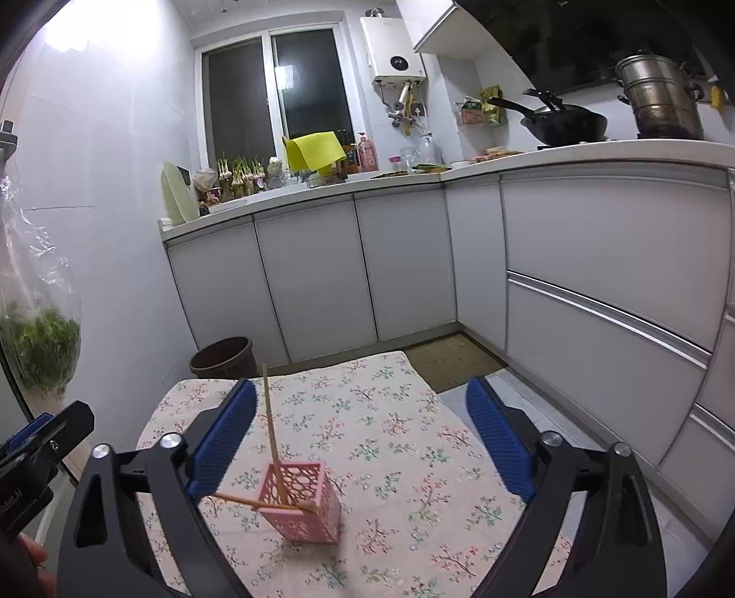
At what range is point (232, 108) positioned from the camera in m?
1.363

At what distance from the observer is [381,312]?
1.220m

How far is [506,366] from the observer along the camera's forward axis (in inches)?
40.09

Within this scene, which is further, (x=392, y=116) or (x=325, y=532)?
(x=392, y=116)

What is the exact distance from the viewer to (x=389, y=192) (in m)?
1.076

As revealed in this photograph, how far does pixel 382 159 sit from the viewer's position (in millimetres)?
1532

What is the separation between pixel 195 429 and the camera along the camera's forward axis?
7.8 centimetres

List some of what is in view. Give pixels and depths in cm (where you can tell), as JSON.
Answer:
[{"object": "wok", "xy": [565, 122], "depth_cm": 57.1}, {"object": "steel pot", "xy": [661, 99]}]

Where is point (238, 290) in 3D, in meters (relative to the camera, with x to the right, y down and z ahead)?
(-0.496, -0.055, 1.056)

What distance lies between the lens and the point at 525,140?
1096 mm

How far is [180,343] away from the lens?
94.3cm

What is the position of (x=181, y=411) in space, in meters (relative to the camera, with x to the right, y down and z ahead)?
(-0.408, 0.241, 0.508)

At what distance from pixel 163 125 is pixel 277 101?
2.607ft

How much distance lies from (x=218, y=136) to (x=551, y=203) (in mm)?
1815

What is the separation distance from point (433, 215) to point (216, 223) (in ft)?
2.922

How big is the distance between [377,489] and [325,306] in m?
0.875

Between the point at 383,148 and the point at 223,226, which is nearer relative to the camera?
the point at 223,226

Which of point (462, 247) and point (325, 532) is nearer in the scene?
point (325, 532)
